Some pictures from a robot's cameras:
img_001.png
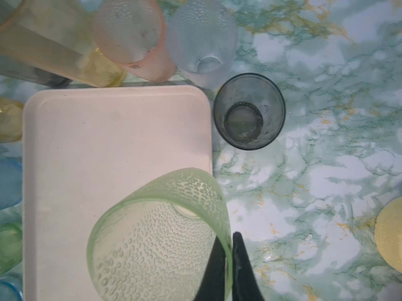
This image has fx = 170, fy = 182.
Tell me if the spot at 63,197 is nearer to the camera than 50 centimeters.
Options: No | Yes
Yes
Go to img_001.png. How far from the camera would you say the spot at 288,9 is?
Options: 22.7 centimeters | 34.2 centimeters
22.7 centimeters
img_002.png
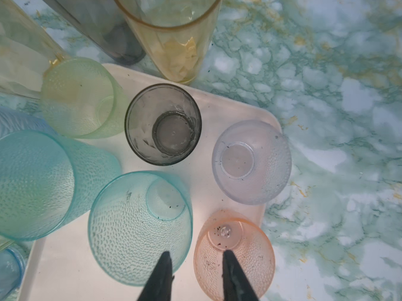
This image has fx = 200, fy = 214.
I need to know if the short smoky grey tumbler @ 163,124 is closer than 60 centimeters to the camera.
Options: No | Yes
Yes
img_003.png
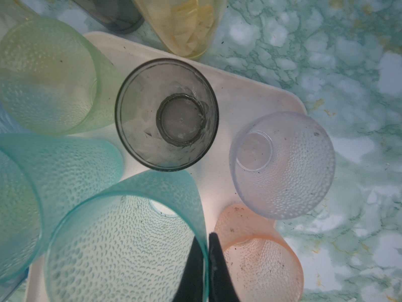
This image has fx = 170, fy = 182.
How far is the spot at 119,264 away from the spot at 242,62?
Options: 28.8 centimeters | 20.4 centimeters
20.4 centimeters
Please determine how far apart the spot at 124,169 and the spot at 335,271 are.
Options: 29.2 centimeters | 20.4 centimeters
29.2 centimeters
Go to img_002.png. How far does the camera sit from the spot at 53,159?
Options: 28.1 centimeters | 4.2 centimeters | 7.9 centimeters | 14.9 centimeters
14.9 centimeters
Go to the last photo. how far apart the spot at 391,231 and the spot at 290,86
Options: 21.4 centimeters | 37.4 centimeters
21.4 centimeters
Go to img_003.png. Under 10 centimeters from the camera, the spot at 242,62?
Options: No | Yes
No
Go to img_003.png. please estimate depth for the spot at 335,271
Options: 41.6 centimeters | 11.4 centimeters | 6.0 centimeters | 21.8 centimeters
21.8 centimeters
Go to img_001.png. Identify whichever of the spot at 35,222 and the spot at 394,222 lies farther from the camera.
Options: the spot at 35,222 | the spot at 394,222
the spot at 35,222
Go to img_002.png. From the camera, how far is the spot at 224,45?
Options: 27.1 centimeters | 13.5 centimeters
27.1 centimeters
